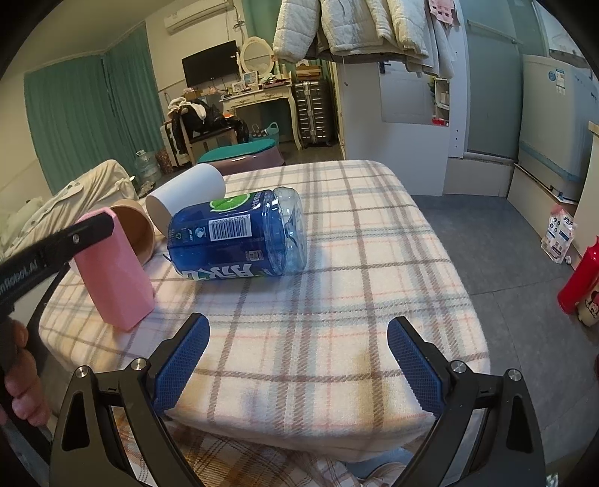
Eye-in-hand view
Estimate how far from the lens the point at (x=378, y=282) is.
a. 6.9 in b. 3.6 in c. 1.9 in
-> a
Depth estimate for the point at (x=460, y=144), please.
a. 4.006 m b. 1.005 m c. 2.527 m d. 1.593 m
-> b
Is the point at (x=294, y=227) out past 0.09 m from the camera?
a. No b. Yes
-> b
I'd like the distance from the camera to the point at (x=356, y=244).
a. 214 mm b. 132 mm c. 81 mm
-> a
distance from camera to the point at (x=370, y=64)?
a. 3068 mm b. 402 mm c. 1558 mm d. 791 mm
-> d
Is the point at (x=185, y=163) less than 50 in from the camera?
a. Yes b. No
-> b
